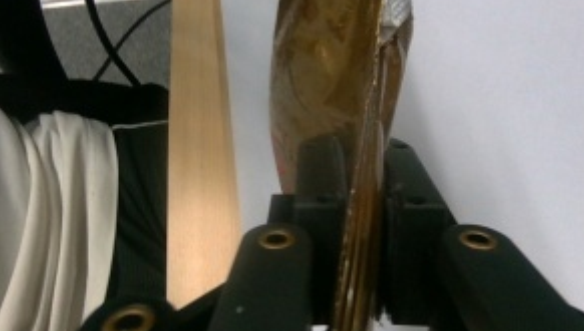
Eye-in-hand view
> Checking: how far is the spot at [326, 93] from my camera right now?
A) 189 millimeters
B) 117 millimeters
B
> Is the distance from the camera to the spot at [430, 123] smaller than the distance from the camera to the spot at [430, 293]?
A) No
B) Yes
A
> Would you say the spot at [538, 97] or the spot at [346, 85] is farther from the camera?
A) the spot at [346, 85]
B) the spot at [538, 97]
B
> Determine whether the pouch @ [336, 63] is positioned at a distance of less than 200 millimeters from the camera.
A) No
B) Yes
B
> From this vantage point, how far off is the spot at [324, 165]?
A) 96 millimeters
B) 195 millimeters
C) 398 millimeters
A
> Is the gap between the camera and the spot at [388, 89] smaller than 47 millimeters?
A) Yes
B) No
B
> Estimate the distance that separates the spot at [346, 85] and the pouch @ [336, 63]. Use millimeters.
8 millimeters
